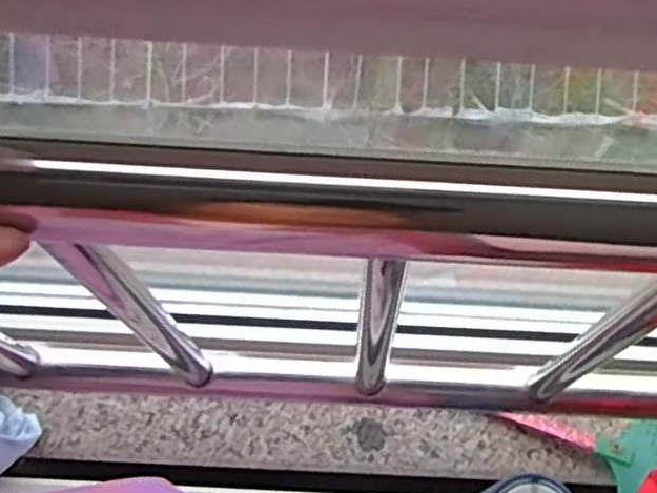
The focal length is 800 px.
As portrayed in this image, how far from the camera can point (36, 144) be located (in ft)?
0.888

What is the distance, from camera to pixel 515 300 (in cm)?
72.3

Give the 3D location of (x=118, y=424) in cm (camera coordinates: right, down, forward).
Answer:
(-18.6, 15.8, 71.6)

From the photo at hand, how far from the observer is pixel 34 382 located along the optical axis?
2.015 feet

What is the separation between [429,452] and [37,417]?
0.346m

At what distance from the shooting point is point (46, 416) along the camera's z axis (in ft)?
2.355

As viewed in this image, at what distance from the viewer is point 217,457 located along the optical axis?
0.707m

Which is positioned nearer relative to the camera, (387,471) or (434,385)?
(434,385)

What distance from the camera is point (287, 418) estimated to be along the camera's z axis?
71.7cm

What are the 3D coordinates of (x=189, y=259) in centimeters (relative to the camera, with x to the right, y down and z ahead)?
(-13.0, 1.3, 76.6)

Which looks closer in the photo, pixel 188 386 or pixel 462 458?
pixel 188 386

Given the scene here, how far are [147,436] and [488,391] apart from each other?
311mm

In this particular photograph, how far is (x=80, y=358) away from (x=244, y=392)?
0.416 feet

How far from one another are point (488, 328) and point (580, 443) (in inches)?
5.18

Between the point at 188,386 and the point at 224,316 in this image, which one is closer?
the point at 188,386

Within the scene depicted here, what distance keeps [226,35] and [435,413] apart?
519 millimetres

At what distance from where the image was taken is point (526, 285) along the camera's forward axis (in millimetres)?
743

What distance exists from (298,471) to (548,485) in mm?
257

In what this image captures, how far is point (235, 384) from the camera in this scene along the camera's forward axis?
61.3 cm

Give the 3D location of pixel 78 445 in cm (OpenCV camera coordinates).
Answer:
(-21.9, 17.5, 71.1)

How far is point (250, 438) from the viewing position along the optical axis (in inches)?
27.97
